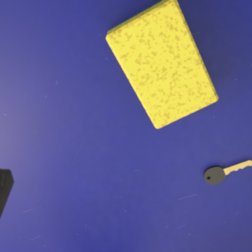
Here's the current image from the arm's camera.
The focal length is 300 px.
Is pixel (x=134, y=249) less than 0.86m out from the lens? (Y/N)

Y

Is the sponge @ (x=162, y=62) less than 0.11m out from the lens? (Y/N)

N

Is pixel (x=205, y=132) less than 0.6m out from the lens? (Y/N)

Y

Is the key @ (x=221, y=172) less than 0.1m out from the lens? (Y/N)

N

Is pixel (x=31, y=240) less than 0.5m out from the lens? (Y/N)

Y

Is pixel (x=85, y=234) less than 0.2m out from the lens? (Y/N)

N

